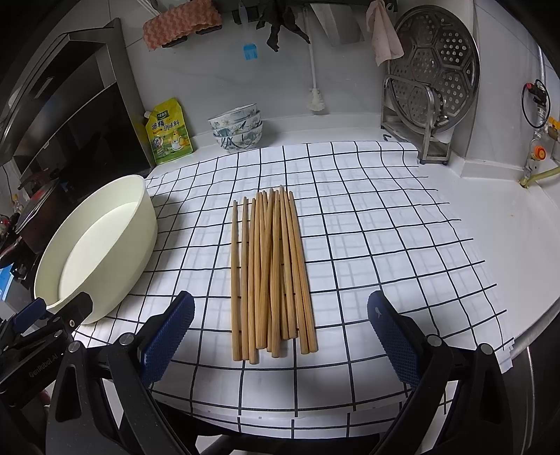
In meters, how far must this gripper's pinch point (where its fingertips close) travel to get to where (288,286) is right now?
0.090

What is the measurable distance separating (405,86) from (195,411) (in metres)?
0.648

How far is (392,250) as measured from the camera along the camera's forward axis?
23.3 cm

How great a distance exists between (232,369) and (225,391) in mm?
23

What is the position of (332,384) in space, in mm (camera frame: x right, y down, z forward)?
(43, 122, 147)

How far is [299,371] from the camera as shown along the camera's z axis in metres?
0.160

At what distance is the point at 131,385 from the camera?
0.041 meters

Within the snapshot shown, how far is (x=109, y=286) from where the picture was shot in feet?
0.633

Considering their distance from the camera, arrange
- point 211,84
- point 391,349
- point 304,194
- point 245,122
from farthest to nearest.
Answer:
point 211,84, point 245,122, point 304,194, point 391,349

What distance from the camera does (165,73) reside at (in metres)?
0.383

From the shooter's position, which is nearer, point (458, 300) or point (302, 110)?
point (458, 300)

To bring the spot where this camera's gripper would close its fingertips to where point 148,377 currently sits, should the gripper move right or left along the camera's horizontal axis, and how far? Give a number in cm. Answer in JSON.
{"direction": "left", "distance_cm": 4.9}

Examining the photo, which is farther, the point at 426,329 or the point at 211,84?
the point at 211,84

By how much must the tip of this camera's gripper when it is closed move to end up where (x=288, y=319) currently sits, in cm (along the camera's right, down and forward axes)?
(0.6, 4.0, 6.6)

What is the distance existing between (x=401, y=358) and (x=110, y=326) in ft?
1.030

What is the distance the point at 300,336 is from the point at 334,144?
343mm

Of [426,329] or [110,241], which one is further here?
[110,241]

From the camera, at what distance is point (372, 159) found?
364 mm

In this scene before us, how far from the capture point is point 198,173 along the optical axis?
414mm

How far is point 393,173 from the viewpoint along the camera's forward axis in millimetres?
338

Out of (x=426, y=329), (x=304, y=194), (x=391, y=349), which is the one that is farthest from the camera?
(x=304, y=194)

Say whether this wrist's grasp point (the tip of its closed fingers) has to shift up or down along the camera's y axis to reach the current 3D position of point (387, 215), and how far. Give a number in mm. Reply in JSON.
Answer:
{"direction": "up", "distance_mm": 69}

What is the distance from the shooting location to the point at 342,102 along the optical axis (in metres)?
0.472

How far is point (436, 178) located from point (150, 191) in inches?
23.53

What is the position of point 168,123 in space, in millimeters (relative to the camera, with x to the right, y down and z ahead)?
(-315, -323, 476)

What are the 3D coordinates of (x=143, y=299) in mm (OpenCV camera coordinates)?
(-177, 78, 228)

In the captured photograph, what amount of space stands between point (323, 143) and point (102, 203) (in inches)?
18.77
